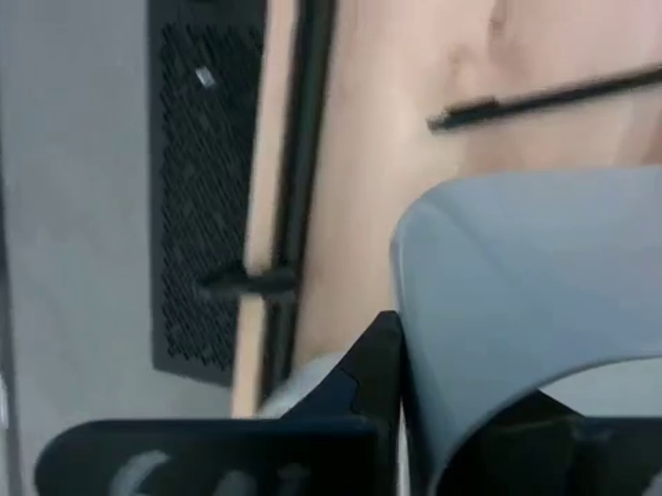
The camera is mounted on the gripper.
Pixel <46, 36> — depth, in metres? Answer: The z-distance from the camera to pixel <46, 36> is 1.364 m.
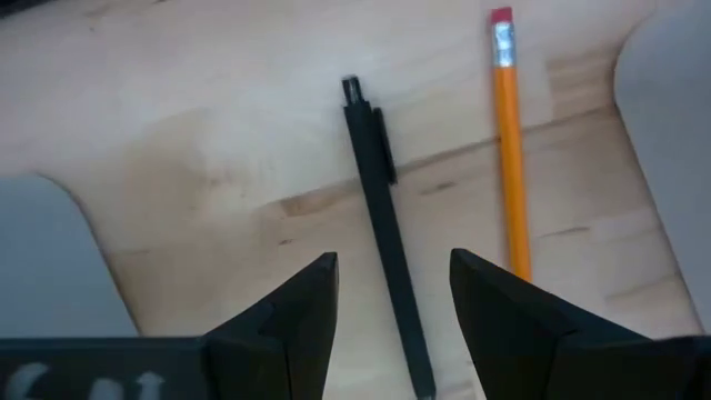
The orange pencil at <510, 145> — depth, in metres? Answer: The z-distance from the camera to the orange pencil at <510, 145> is 0.134 m.
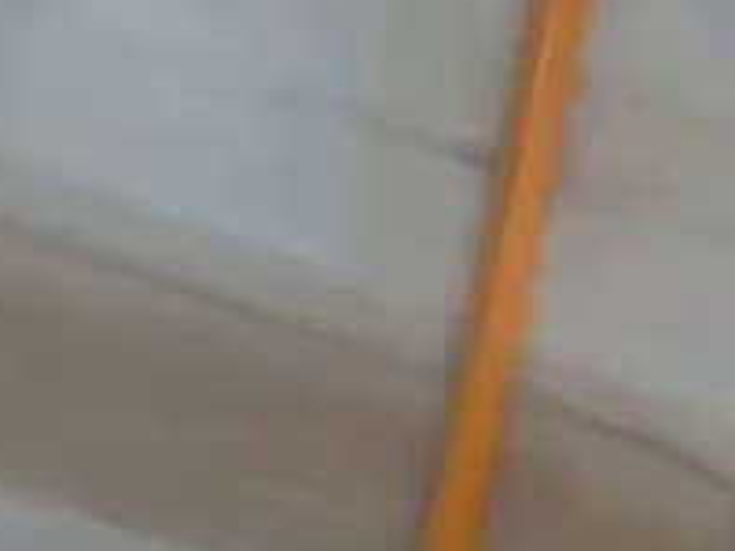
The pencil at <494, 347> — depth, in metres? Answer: The z-distance from the camera to the pencil at <494, 347> is 0.169 m.
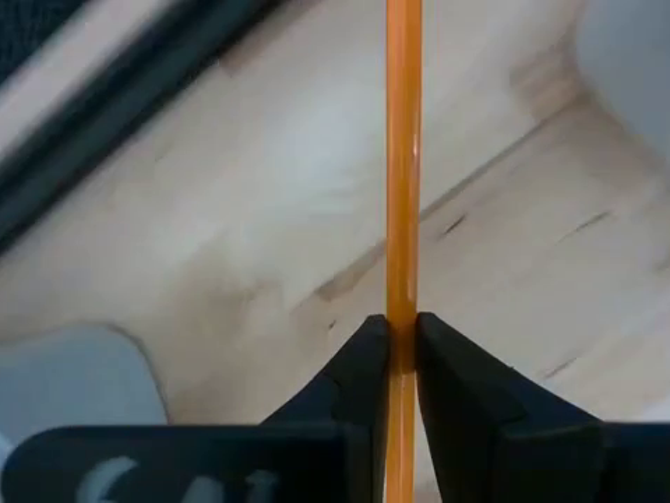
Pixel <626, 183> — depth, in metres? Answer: The z-distance from the camera to pixel <626, 183> is 0.172 m.
